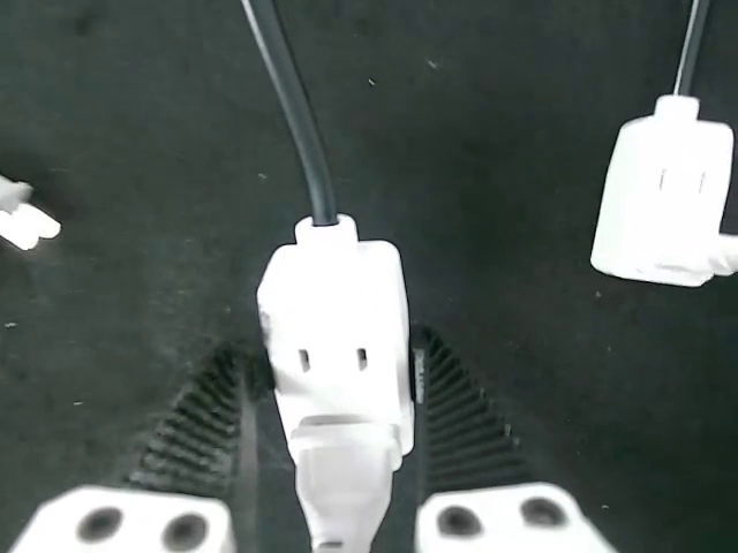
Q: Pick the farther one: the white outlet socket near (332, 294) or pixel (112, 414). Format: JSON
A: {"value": "pixel (112, 414)"}
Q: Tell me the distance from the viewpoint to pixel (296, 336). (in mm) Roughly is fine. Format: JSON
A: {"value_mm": 117}
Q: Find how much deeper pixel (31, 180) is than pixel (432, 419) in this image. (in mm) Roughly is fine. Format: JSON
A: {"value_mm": 89}
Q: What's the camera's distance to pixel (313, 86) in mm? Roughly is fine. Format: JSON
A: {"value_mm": 175}
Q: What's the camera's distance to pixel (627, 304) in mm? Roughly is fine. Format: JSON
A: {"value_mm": 182}
